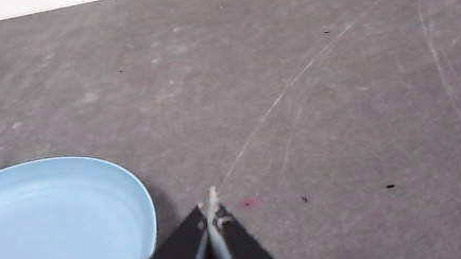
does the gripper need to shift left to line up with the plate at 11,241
yes
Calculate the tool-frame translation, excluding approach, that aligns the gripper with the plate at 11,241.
13.3 cm to the left and 11.7 cm down
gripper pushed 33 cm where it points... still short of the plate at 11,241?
no
